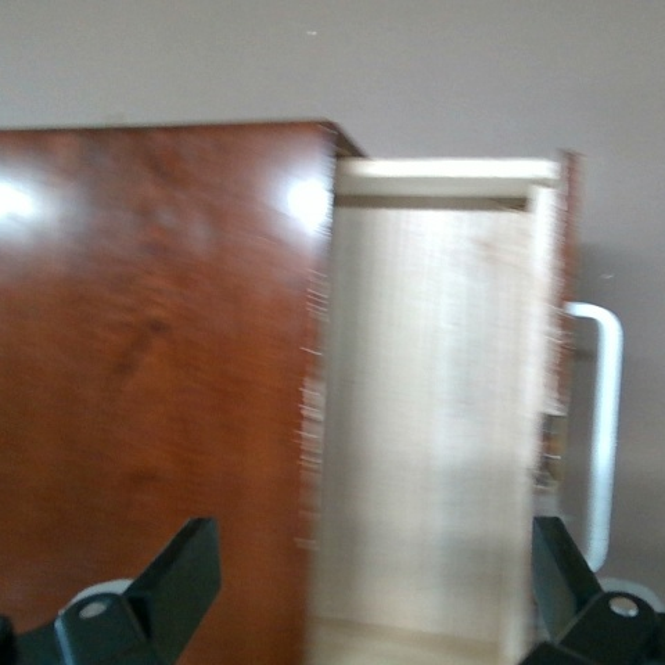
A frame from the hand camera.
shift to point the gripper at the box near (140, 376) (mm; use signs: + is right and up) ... (-137, +27)
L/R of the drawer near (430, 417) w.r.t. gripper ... right
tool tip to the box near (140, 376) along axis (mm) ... 152
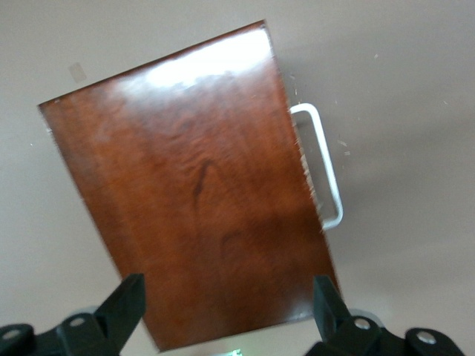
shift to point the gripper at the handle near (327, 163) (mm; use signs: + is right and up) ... (+167, +63)
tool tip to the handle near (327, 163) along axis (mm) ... 357
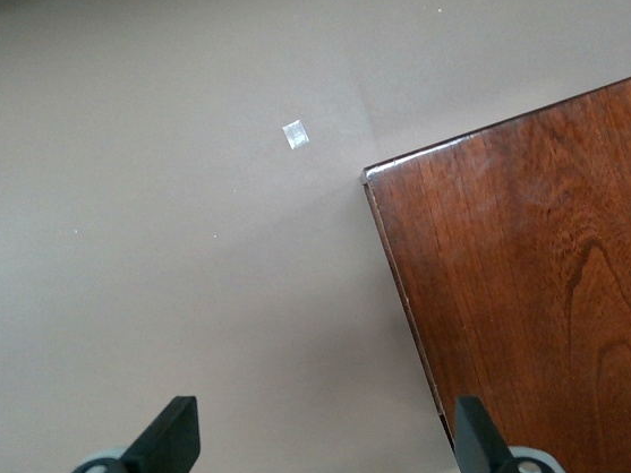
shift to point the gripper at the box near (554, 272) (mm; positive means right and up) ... (+183, +30)
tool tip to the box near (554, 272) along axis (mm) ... 196
